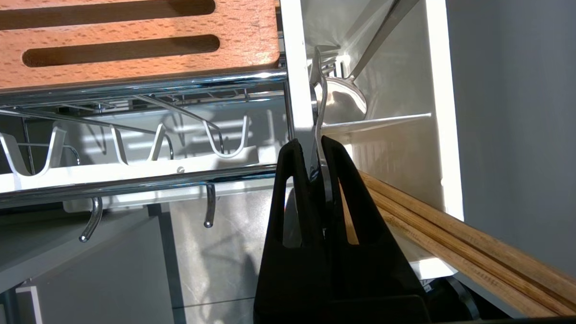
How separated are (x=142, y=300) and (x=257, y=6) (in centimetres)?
53.8

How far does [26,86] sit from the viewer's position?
145 millimetres

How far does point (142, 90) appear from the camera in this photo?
0.492 feet

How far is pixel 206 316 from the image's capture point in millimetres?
711

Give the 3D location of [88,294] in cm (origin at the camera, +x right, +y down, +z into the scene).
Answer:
(-24.7, 16.5, 39.0)

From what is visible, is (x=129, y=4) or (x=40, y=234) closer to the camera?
(x=129, y=4)

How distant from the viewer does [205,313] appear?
2.331ft

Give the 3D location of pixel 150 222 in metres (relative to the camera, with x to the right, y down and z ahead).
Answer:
(-0.272, 0.118, 0.622)

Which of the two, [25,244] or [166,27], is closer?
[166,27]

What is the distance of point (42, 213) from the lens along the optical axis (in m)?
0.54

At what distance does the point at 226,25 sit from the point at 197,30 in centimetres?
1.3

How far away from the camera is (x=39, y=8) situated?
13.8 cm

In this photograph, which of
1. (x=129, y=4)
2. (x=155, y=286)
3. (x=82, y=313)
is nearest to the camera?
(x=129, y=4)

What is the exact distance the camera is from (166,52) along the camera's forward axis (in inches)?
5.70

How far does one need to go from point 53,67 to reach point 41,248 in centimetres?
31.4

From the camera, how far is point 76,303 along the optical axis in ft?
1.20

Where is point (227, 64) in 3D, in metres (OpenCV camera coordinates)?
(-0.027, -0.044, 0.142)

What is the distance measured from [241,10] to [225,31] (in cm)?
1.2

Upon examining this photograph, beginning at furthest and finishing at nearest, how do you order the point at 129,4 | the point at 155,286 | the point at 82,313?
the point at 155,286
the point at 82,313
the point at 129,4

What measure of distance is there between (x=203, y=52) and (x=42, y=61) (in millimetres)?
76

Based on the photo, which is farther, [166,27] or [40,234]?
[40,234]

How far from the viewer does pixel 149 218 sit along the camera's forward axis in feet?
2.07

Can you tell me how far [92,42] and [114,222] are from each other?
1.406 ft
